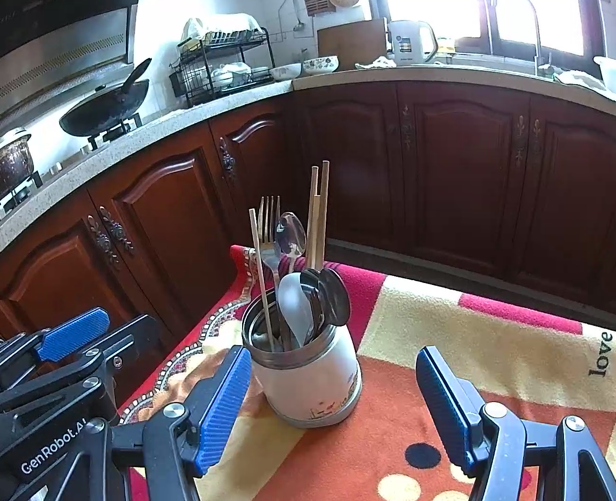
### Estimate the camera's range to the speckled countertop at column 183, row 123. I need it in inches. Roughly is fine. Reply in plain English.
Estimated at 27 in.

### Estimate the camera's range to the point at column 375, row 469. I need it in inches. Roughly is fine. Reply in plain English.
Estimated at 9 in.

### Estimate the camera's range to the point at column 185, row 494. I need it in inches. Roughly is fine. Reply in plain English.
Estimated at 2 in.

### Estimate the camera's range to the point at column 217, row 361. I need it in inches. Roughly is fine. Reply in plain English.
Estimated at 15 in.

